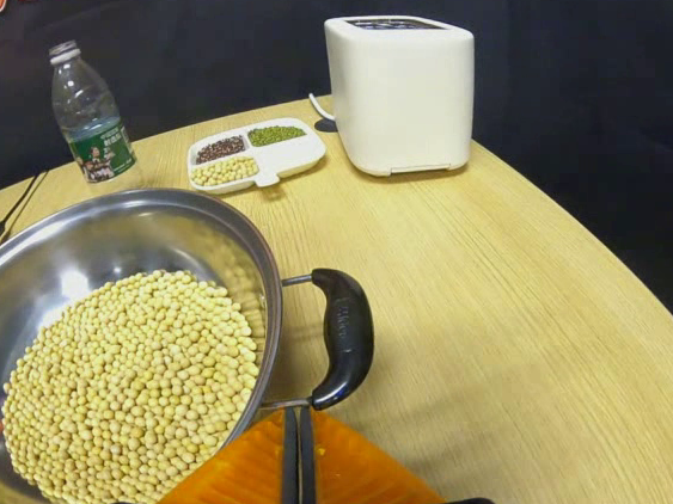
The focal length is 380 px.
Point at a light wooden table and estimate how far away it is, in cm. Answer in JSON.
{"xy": [530, 335], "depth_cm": 20.1}
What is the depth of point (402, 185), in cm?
35.5
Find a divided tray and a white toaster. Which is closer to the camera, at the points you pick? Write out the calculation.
Divided tray: at (256, 154), depth: about 41.5 cm
White toaster: at (399, 93), depth: about 29.8 cm
Compare the depths: 29.8 < 41.5
Closer: white toaster
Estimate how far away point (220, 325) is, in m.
0.230
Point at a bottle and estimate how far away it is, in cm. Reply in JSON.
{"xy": [86, 115], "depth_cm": 30.3}
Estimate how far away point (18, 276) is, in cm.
25.1
